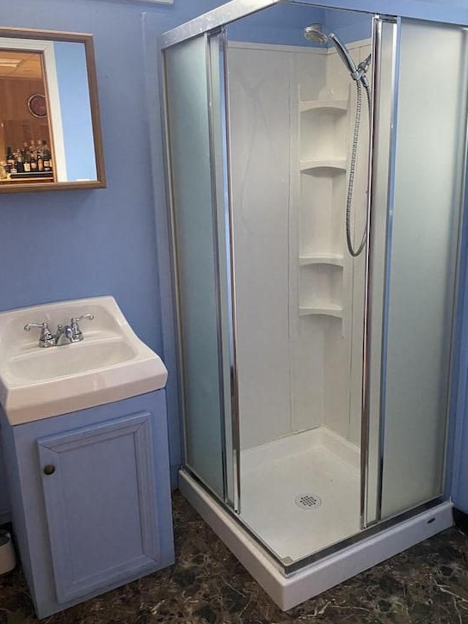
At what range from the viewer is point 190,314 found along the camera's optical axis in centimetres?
239

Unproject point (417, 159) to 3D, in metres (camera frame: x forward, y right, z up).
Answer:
(1.90, 0.62, 0.51)

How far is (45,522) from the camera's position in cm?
187

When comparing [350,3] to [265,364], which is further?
[265,364]

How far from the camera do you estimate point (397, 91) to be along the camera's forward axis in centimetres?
177

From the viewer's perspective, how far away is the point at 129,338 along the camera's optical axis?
7.04 ft

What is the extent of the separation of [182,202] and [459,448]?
1.48 m

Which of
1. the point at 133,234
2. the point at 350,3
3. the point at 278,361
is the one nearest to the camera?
the point at 350,3

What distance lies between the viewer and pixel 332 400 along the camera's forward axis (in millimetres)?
2910

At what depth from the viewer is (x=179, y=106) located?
2.19 m

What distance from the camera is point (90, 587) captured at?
6.61ft

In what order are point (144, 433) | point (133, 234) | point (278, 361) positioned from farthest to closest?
point (278, 361) → point (133, 234) → point (144, 433)

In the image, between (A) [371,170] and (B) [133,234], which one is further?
(B) [133,234]

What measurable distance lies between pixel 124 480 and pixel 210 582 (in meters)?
0.52

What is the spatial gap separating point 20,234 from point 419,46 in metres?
1.54

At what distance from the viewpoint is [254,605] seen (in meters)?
1.99

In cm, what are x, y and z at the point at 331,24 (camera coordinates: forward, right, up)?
(251, 44, 128)

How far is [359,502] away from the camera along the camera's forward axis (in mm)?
2470

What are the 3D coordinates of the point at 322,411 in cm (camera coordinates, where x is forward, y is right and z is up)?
(298, 46, -52)

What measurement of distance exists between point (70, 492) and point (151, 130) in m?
1.39

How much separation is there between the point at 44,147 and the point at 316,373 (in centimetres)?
166

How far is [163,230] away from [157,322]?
1.31 ft
